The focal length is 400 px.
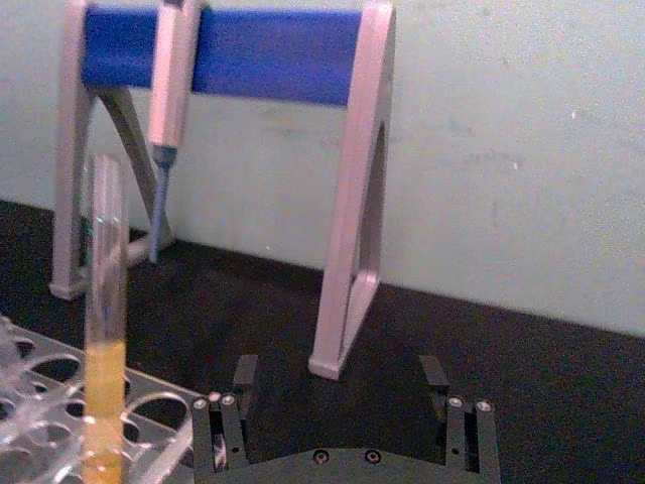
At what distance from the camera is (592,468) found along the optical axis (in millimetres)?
258

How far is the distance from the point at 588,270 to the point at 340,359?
0.27 metres

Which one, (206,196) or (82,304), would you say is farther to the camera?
(206,196)

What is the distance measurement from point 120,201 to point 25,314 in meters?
0.27

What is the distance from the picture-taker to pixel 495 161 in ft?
1.27

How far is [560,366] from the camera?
0.35m

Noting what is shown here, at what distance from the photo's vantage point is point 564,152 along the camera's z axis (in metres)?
0.37

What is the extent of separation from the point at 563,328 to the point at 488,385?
0.461 ft

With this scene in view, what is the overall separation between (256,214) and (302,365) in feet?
0.74

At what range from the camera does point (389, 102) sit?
0.32 meters

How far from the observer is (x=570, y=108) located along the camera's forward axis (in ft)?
1.16

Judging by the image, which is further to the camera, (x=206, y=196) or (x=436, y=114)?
(x=206, y=196)

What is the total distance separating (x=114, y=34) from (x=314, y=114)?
0.20 m

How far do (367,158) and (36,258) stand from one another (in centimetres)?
41.8

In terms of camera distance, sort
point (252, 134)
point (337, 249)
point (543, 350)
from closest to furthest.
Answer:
point (337, 249) < point (543, 350) < point (252, 134)

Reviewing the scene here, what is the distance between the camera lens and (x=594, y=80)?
340 mm

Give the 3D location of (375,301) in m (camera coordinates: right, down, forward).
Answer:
(0.059, 0.064, 0.425)

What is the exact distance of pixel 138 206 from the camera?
0.56 m

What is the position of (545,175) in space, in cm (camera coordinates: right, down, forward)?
(21.7, -6.4, 37.8)

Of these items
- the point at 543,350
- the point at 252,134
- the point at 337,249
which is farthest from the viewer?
the point at 252,134

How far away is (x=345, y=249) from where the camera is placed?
0.30m

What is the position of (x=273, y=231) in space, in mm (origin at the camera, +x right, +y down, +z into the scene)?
(-58, -14, 498)

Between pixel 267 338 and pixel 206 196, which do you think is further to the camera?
pixel 206 196
